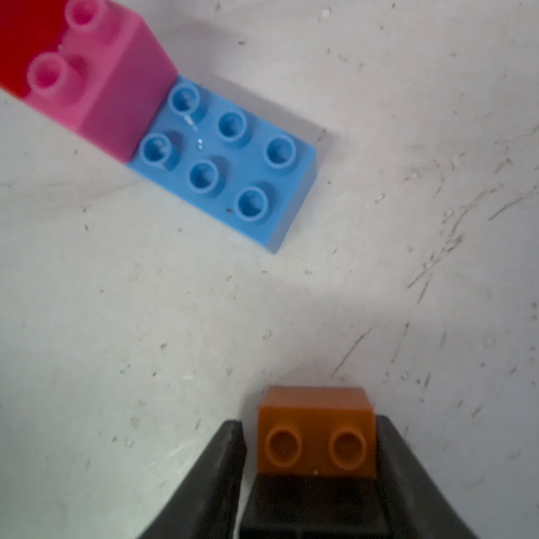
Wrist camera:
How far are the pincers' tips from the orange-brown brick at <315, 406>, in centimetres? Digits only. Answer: 1.9
